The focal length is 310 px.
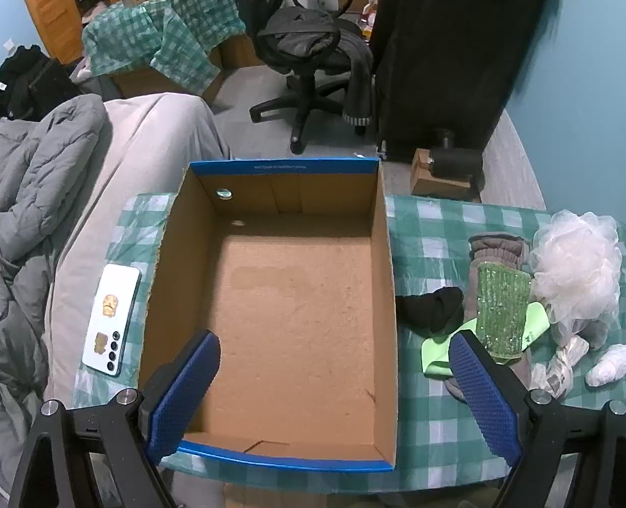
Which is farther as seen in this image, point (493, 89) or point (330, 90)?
point (330, 90)

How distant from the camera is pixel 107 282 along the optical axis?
0.400m

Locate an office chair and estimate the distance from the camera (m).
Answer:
(314, 57), 0.987 m

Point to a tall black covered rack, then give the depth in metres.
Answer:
(455, 32), 0.719 metres

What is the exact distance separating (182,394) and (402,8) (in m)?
1.051

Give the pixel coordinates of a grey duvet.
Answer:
(16,229)

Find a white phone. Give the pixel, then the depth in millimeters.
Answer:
(113, 319), 374 millimeters

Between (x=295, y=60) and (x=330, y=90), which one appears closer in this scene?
(x=295, y=60)

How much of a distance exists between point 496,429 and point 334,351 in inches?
11.49

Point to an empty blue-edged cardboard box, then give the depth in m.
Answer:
(284, 300), 0.381 m

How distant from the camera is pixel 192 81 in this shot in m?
1.310

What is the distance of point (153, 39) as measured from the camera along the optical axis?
42.92 inches

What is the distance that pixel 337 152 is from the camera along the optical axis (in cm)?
141.1

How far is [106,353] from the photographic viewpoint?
0.352 meters

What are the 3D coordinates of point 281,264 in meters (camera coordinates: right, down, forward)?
(-0.041, 0.013, 0.402)

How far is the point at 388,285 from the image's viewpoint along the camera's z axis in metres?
0.273

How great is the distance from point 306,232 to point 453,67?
887mm

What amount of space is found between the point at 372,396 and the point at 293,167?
278mm

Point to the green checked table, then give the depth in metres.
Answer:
(441, 431), 0.298 metres

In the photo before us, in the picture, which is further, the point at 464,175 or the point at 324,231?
the point at 464,175

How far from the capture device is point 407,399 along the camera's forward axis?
0.320m

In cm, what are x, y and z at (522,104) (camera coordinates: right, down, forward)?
(73.3, -53.0, 81.7)

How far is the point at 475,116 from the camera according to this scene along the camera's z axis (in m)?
1.020
